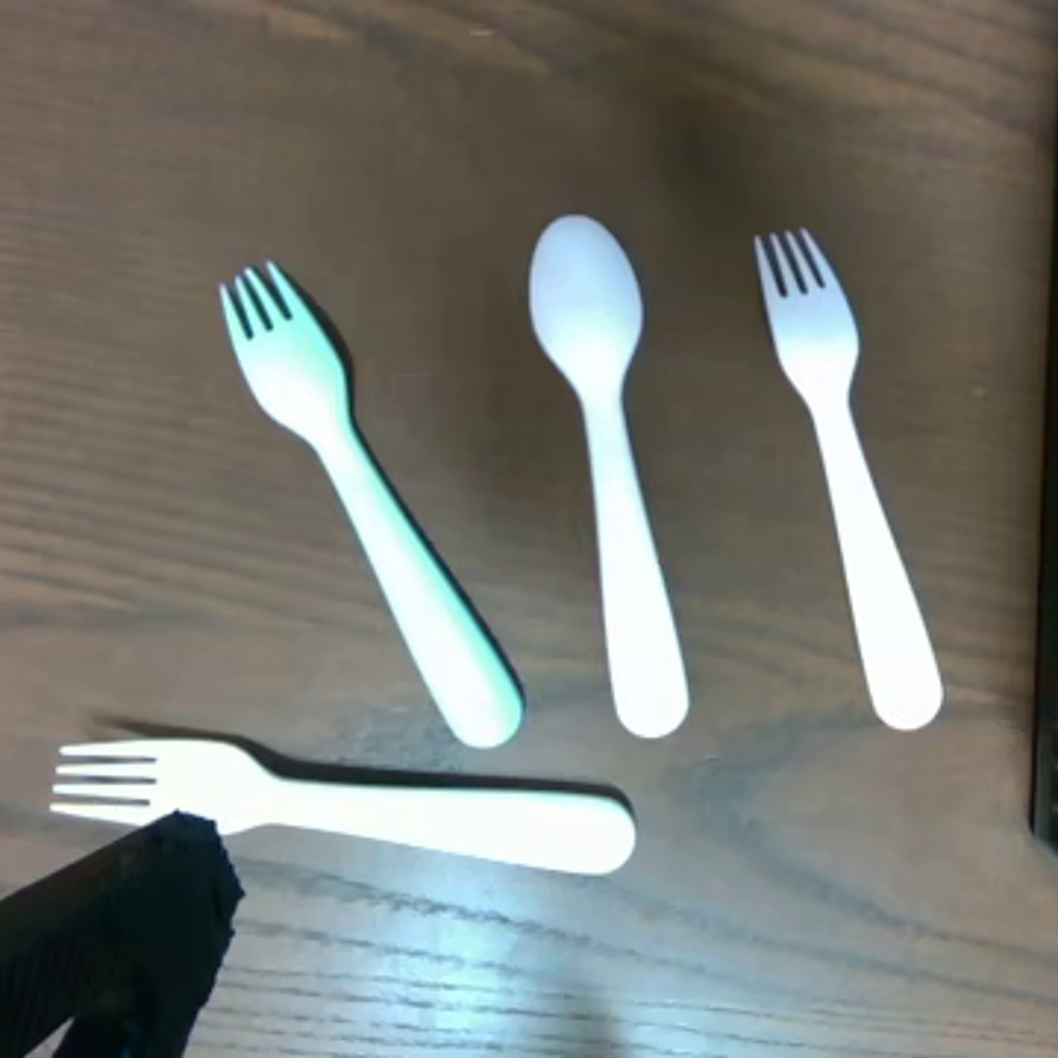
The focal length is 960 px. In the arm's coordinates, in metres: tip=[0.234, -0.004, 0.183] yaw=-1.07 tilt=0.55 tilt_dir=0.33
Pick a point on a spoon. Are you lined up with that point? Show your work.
Spoon: at (583, 283)
Going straight down, the gripper lands at: (590, 697)
Gap right in the image: about -0.005 m
Gap up in the image: about 0.124 m
Image right, in the arm's axes = (cos(yaw), sin(yaw)) = (cos(-1.07), sin(-1.07)) = (0.480, -0.877)
Image up, in the arm's axes = (-sin(yaw), cos(yaw)) = (0.877, 0.480)
Move = gap right * image right + gap up * image up = -0.005 * (0.480, -0.877) + 0.124 * (0.877, 0.480) = (0.106, 0.064) m
Goal = tip + move = (0.234, -0.004) + (0.106, 0.064) = (0.340, 0.060) m
Distance to move = sqrt(0.106^2 + 0.064^2) = 0.124 m
Lined up (within 0.02 m)? 0.124 >= 0.02, so no
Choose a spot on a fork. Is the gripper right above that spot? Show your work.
Fork: at (806, 304)
Going straight down, the gripper lands at: (590, 697)
Gap right in the image: about 0.064 m
Gap up in the image: about 0.120 m
Image right, in the arm's axes = (cos(yaw), sin(yaw)) = (cos(-1.07), sin(-1.07)) = (0.480, -0.877)
Image up, in the arm's axes = (-sin(yaw), cos(yaw)) = (0.877, 0.480)
Move = gap right * image right + gap up * image up = 0.064 * (0.480, -0.877) + 0.120 * (0.877, 0.480) = (0.136, 0.001) m
Goal = tip + move = (0.234, -0.004) + (0.136, 0.001) = (0.370, -0.003) m
Distance to move = sqrt(0.136^2 + 0.001^2) = 0.136 m
Lined up (within 0.02 m)? 0.136 >= 0.02, so no
